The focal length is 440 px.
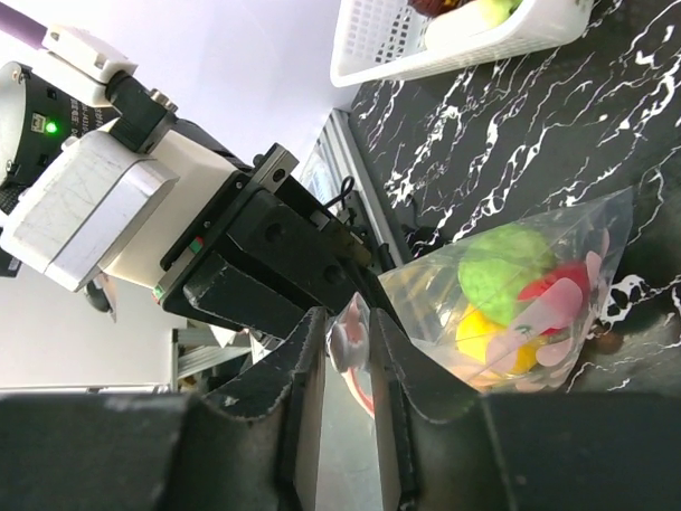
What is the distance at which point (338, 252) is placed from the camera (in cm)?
19.3

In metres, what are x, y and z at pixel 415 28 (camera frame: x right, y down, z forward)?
(0.103, -0.311, 0.595)

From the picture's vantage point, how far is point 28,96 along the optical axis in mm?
168

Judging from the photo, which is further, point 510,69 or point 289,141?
point 289,141

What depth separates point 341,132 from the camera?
2.552ft

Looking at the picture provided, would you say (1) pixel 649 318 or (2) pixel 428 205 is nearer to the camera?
(1) pixel 649 318

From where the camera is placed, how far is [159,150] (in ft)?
0.482

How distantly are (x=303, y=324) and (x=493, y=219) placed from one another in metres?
0.365

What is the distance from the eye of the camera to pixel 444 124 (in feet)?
1.744

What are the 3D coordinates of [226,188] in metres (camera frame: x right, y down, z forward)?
(-0.044, -0.026, 0.170)

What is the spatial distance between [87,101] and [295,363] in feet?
0.312

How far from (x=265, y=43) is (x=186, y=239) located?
2.098ft

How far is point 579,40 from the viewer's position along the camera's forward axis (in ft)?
1.238

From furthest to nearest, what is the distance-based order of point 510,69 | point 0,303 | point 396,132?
point 0,303 > point 396,132 > point 510,69

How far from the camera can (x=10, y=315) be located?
80.91 inches

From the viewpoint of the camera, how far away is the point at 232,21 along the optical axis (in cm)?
67.5

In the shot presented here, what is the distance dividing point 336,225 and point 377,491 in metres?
0.476

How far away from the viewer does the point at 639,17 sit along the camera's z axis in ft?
1.096

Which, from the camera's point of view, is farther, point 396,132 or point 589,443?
point 396,132

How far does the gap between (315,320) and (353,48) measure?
54.8 cm

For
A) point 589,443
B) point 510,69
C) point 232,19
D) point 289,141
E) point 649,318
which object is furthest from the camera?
point 289,141

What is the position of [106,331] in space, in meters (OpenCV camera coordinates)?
(-1.199, 0.391, 2.263)

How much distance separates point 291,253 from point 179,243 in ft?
0.140
